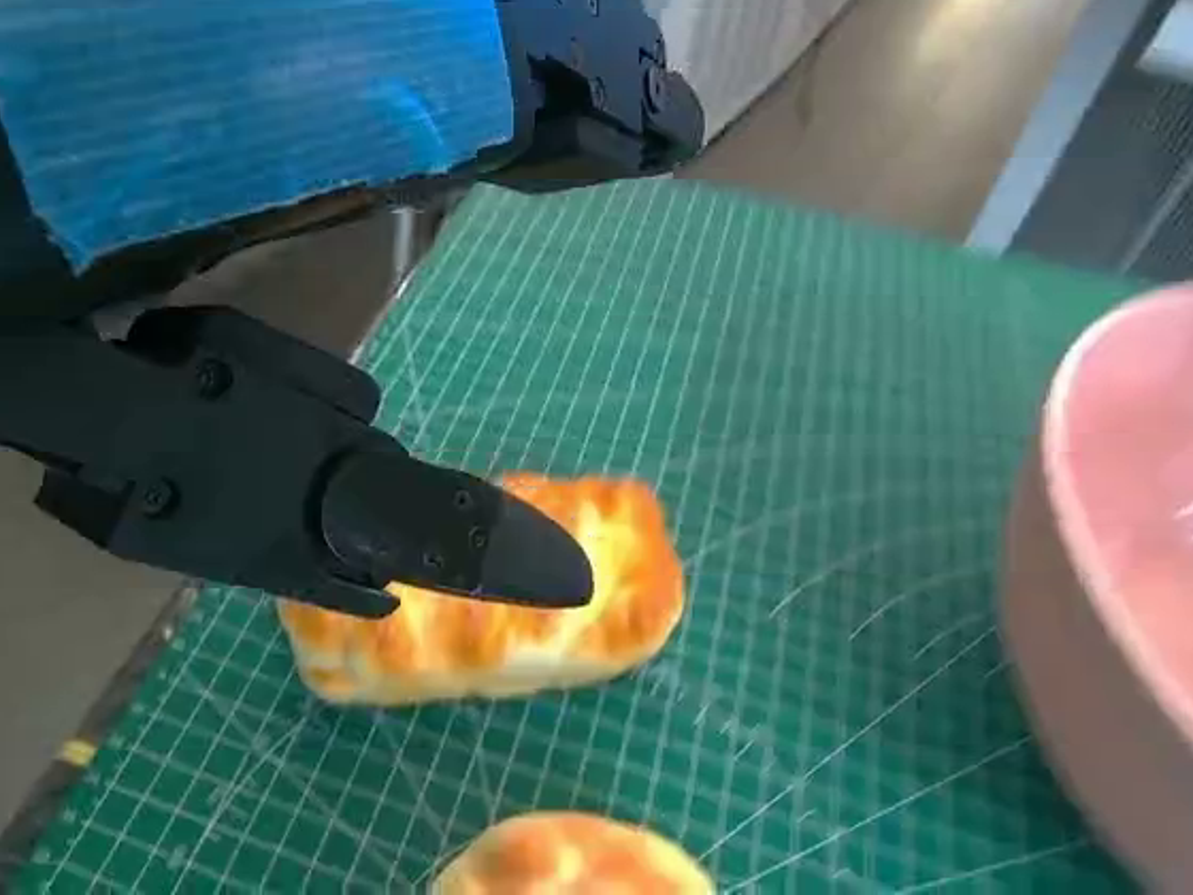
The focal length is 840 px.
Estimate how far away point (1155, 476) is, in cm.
27.6
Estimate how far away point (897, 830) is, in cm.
22.5
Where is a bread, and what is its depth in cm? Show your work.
Location: (533, 853)
Opposite edges: (461, 853), (687, 853)
Span in pixels = 687 - 461 = 226 px
Physical span ≈ 5.1 cm
Depth = focal length × physical span / span in pixels = 840 × 5.1 / 226 = 19.0 cm
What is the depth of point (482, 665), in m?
0.225
